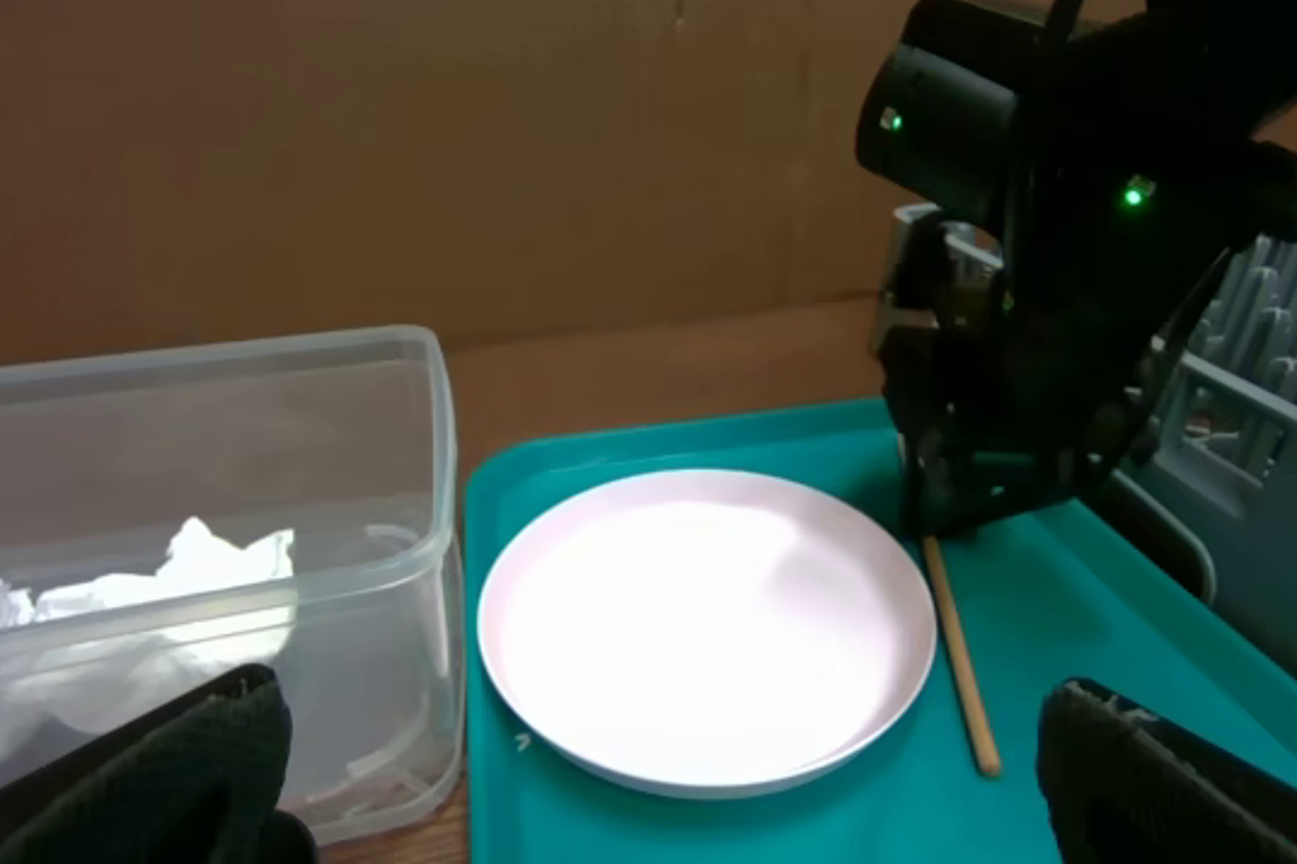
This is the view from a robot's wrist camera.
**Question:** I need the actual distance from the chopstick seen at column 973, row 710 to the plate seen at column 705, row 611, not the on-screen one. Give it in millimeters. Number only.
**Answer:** 114

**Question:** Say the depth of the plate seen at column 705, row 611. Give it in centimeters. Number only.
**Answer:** 34

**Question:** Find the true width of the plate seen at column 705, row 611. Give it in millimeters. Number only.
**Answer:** 181

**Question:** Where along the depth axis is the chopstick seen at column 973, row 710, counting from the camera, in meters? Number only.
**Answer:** 0.30

